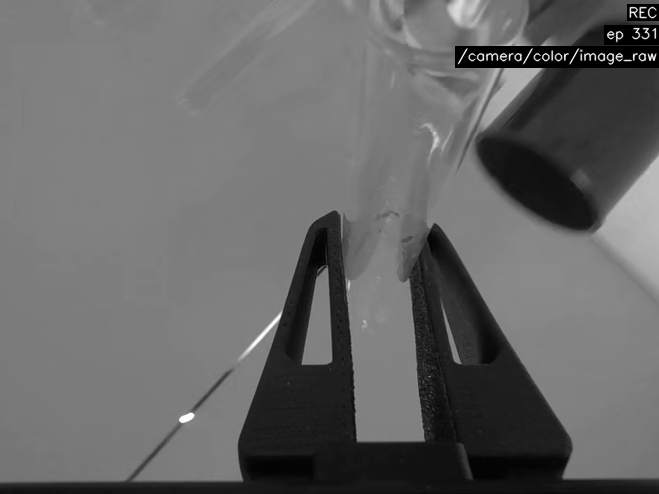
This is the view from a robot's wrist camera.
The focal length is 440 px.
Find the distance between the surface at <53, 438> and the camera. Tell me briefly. Depth: 44.4 centimetres.
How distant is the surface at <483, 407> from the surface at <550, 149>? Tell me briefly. Estimated: 17.1 centimetres.
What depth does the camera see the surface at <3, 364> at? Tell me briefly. About 43.9 centimetres.
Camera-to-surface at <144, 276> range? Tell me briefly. Roughly 43.9 centimetres from the viewpoint.
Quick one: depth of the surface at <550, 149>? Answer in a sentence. It's 20.6 centimetres away.
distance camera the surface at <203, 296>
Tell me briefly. About 44.1 centimetres.
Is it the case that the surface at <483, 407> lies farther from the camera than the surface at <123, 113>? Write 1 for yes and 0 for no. 0
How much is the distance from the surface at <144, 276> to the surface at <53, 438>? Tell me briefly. Estimated: 18.7 centimetres.
